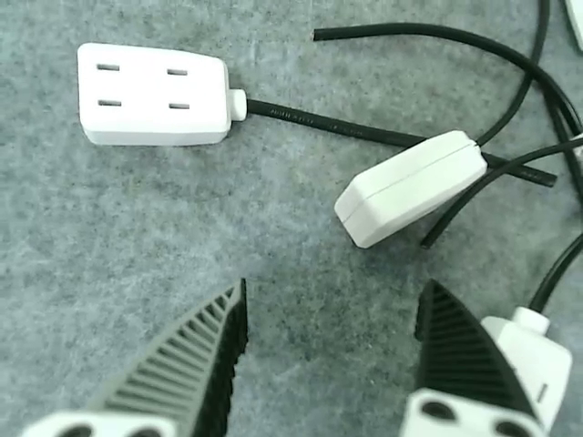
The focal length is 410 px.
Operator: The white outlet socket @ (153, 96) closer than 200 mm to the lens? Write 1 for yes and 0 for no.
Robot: 1
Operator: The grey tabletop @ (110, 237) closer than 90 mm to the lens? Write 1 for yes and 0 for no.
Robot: 0
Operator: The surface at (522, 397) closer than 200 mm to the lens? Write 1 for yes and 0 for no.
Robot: 1
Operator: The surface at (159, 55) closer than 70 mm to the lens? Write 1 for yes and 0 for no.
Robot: 0
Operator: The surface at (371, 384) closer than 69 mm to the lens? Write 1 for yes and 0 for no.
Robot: 0
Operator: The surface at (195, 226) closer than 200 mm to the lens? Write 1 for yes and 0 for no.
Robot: 1
